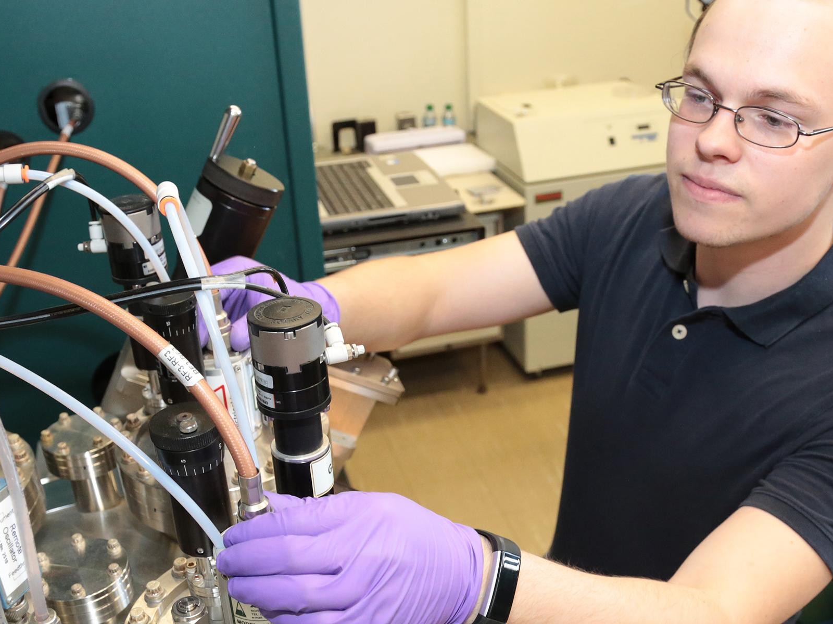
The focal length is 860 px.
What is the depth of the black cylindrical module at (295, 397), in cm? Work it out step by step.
Edges: (283, 297), (311, 497)
Physical span: about 13.9 cm
Span in pixels = sqrt((311 - 283)^2 + (497 - 297)^2) = 202 px
Distance from the camera = focal length * physical span / span in pixels = 860 * 13.9 / 202 = 59.2 cm
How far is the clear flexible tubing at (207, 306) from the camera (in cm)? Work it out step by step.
Edges: (158, 183), (257, 460)
Physical span: about 22.9 cm
Span in pixels = sqrt((257 - 158)^2 + (460 - 183)^2) = 294 px
Distance from the camera = focal length * physical span / span in pixels = 860 * 22.9 / 294 = 67.0 cm
